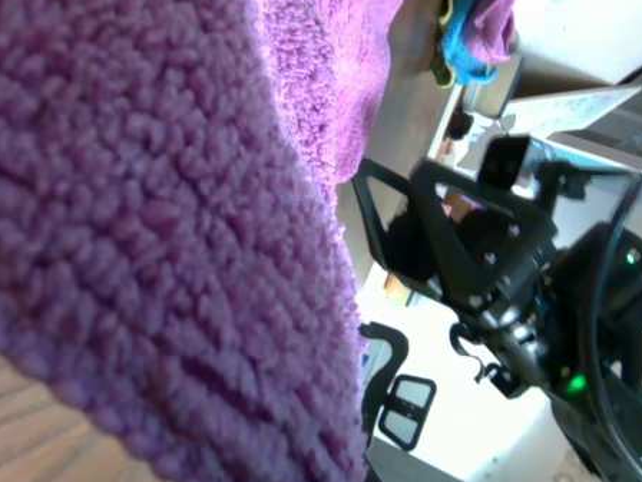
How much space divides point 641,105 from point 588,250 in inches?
68.45

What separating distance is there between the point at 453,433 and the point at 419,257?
2.848 meters

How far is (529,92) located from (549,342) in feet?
4.237

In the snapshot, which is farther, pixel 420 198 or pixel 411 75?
pixel 411 75

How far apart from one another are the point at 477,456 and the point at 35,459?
123.12 inches

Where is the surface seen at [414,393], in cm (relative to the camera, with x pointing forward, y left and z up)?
(177.7, -35.3, -58.0)

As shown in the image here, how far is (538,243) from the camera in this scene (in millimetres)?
263

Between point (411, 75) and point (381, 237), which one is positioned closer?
point (381, 237)

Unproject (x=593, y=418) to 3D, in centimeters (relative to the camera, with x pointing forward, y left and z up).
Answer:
(30.2, -17.3, -11.3)

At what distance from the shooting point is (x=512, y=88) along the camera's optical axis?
3.959 feet

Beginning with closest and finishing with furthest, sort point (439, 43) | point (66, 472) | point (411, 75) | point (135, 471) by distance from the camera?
1. point (66, 472)
2. point (135, 471)
3. point (411, 75)
4. point (439, 43)

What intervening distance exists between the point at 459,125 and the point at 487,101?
90 mm

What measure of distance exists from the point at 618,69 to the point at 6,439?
4.550ft

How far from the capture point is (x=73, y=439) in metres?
0.140

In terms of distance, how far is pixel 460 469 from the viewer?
9.402 feet

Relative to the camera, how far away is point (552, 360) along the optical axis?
1.058 ft

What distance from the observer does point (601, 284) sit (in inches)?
12.55

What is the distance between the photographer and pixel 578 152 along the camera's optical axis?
1.982 metres

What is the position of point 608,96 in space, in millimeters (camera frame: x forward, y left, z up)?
(1281, -765, 384)

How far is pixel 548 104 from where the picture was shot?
4.307 ft

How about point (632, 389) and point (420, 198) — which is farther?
point (632, 389)

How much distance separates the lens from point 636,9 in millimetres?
891

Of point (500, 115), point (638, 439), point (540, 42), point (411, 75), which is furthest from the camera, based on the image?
point (500, 115)
